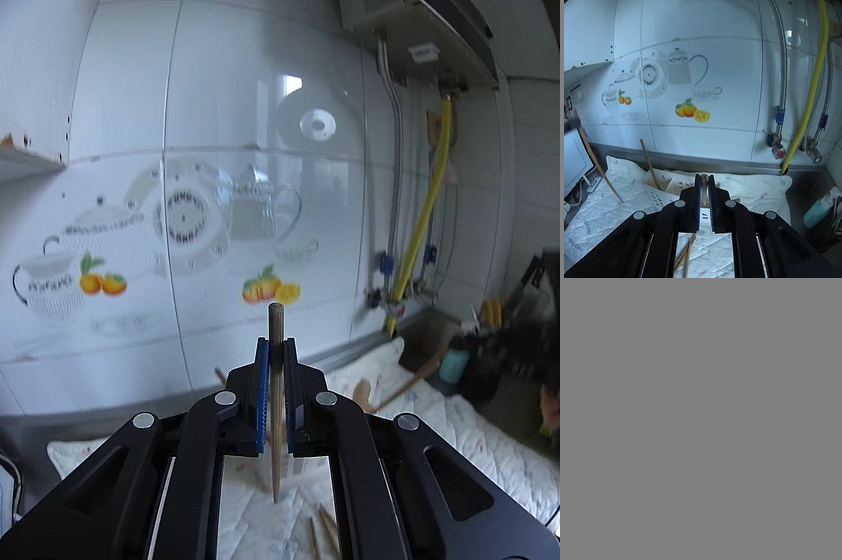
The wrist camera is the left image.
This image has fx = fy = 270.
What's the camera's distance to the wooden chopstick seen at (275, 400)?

The depth is 11.6 centimeters.

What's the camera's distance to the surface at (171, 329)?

The depth is 34.6 centimeters.

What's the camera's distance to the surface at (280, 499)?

The depth is 30.2 centimeters.

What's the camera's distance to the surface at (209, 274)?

The depth is 35.0 centimeters.

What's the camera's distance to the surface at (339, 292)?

The depth is 48.1 centimeters.

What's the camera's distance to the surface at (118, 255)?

The depth is 28.2 centimeters.

